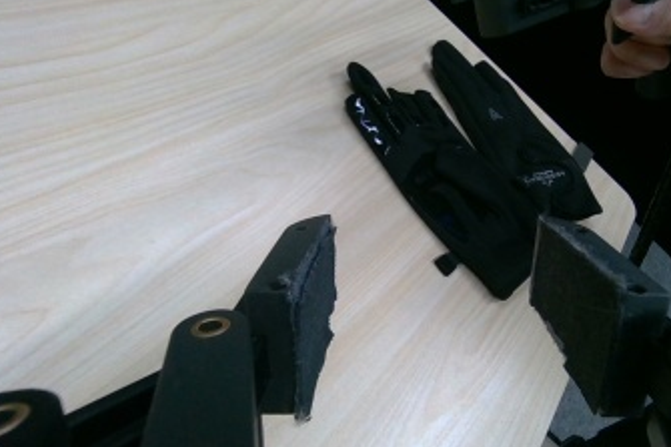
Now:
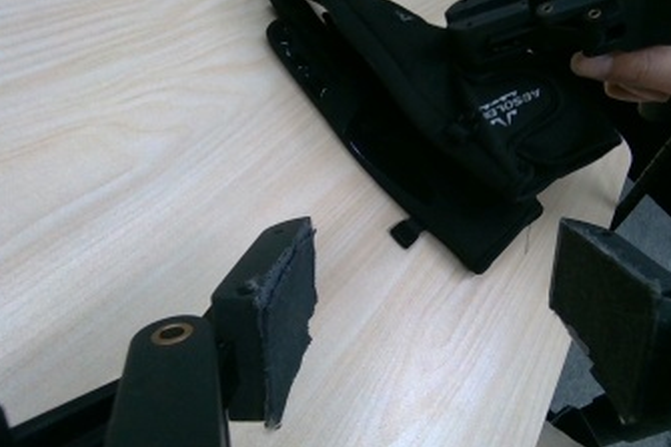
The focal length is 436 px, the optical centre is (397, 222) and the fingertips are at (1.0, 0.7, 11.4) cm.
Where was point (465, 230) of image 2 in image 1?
[493, 264]
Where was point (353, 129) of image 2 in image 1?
[409, 180]
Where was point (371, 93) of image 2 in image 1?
[423, 152]
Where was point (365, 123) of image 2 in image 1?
[419, 176]
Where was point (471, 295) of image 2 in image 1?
[496, 316]
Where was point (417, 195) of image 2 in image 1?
[456, 234]
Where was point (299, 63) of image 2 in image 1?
[370, 126]
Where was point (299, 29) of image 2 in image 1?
[370, 100]
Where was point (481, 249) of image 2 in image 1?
[505, 279]
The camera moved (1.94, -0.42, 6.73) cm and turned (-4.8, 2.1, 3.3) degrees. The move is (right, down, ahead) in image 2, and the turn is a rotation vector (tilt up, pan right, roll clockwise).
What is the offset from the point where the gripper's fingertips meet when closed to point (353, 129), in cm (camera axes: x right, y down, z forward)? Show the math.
Same point in image 1: (409, 180)
Lens distortion: small
Corrected for the turn = (409, 180) rotated by (4.8, -2.1, -3.3) degrees = (390, 143)
Shift in x = 390 − 353 = 37 px
Pixels from centre = 390 − 397 = -7 px
Depth = (focal length × move right − pixels from centre × move ahead) / shift = (436 × 1.94 − (-7) × 6.73) / 37 = (845.84 − (-47.11)) / 37 = 892.95 / 37 = 24.1 cm
Right of the camera = (x − centre x) × depth / focal length = (353 − 397) × 24.1 / 436 = -2.4 cm
Down from the camera = (y − centre y) × depth / focal length = (129 − 222) × 24.1 / 436 = -5.1 cm
Offset = (right, down, depth) − fingertips = (-2.4, -5.1, 24.1) − (1.0, 0.7, 11.4) = (-3.4, -5.8, 12.7) cm
If I closed now, would that point be between the fingertips? no
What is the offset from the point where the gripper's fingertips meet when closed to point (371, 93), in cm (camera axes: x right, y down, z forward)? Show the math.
Same point in image 1: (423, 152)
Lens distortion: small
Corrected for the turn = (423, 152) rotated by (4.8, -2.1, -3.3) degrees = (402, 113)
Shift in x = 402 − 371 = 31 px
Pixels from centre = 402 − 397 = 5 px
Depth = (focal length × move right − pixels from centre × move ahead) / shift = (436 × 1.94 − 5 × 6.73) / 31 = (845.84 − 33.65) / 31 = 812.19 / 31 = 26.2 cm
Right of the camera = (x − centre x) × depth / focal length = (371 − 397) × 26.2 / 436 = -1.6 cm
Down from the camera = (y − centre y) × depth / focal length = (93 − 222) × 26.2 / 436 = -7.8 cm
Offset = (right, down, depth) − fingertips = (-1.6, -7.8, 26.2) − (1.0, 0.7, 11.4) = (-2.6, -8.5, 14.8) cm
If I closed now, would that point be between the fingertips? no
